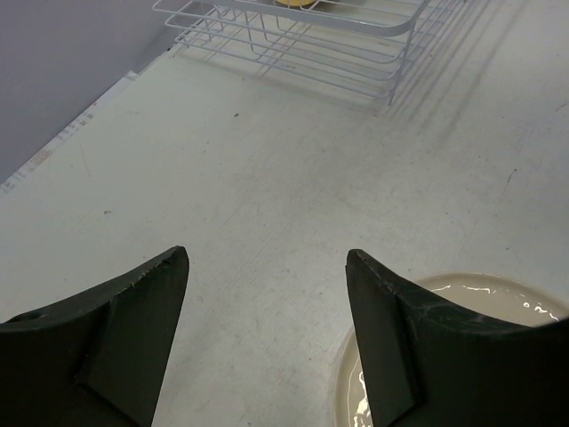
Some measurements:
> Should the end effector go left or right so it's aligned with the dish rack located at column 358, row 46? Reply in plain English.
The dish rack located at column 358, row 46 lies to the gripper's right.
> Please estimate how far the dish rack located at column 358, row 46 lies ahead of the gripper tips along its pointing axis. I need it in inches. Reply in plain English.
In the pointing direction, the distance still to close between the jaws and the dish rack located at column 358, row 46 is 16.5in.
